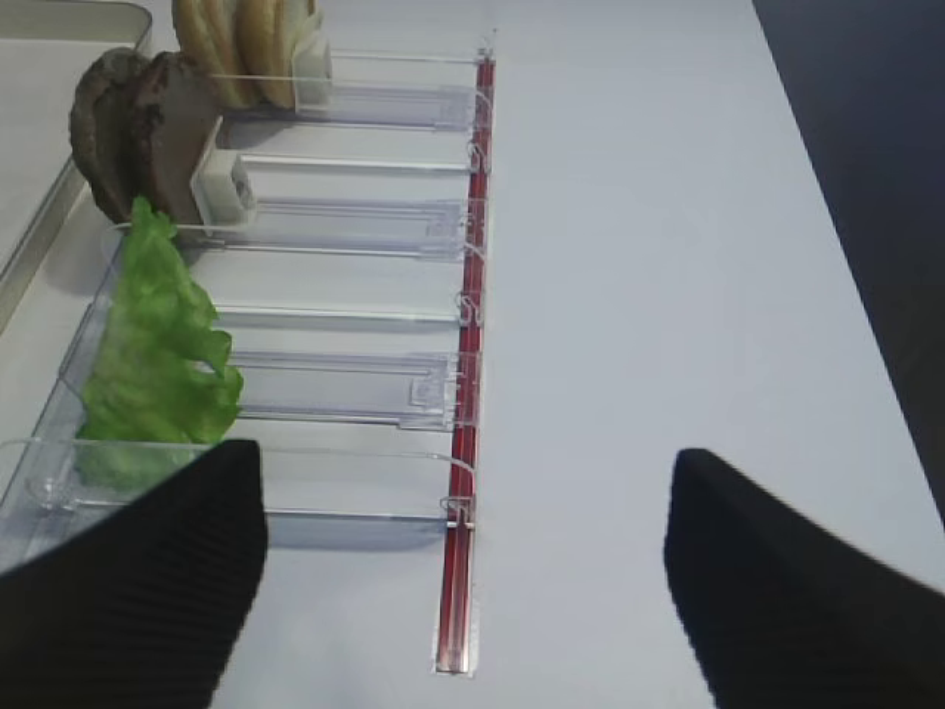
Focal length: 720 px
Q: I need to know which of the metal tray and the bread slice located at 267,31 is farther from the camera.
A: The metal tray.
